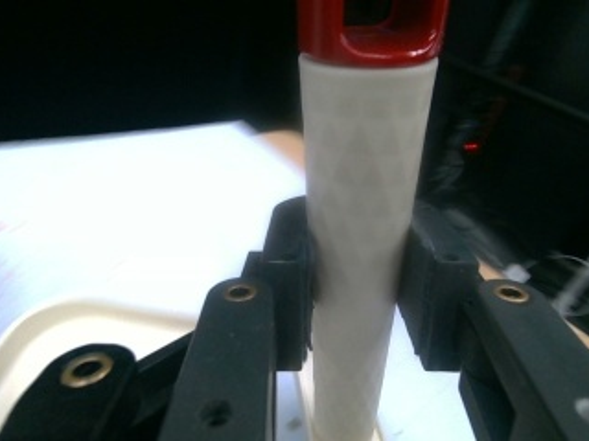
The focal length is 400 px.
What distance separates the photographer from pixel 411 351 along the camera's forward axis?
280 mm

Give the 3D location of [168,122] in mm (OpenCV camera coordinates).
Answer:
(-371, -292, 1205)

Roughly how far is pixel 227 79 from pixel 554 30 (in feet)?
4.192

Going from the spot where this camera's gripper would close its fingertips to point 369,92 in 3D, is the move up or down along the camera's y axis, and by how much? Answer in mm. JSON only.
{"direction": "up", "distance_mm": 30}

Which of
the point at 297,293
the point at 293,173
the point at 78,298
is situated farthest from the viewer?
the point at 293,173

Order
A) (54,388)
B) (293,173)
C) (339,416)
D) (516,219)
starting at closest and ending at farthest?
(54,388) → (339,416) → (293,173) → (516,219)

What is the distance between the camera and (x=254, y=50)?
4.148 feet

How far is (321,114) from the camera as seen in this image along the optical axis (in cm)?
7.4

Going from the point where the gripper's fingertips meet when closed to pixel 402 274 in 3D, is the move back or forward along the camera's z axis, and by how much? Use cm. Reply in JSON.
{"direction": "back", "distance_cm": 1.8}

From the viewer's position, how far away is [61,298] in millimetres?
256

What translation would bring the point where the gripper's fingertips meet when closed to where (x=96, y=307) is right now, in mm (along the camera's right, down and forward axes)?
(-140, 46, 145)

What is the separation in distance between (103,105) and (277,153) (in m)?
0.769

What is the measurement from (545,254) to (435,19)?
1753 millimetres

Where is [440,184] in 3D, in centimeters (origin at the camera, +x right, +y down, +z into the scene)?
(65.8, -16.2, 175.7)

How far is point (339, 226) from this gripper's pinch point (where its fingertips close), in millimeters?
30

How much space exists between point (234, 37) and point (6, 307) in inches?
44.34

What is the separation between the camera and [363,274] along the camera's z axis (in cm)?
8.8

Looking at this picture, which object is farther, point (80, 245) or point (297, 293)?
point (80, 245)

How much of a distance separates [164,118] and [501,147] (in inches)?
53.30

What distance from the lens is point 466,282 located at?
7.5 centimetres

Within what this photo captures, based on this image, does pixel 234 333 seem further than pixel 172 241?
No

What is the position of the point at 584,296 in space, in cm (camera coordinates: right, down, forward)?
(100.6, 26.5, 131.7)

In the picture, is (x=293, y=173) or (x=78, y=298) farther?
(x=293, y=173)

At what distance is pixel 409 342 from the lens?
0.942 feet

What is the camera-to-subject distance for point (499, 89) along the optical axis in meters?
0.935

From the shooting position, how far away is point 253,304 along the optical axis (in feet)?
0.232

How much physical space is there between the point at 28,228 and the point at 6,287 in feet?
0.193
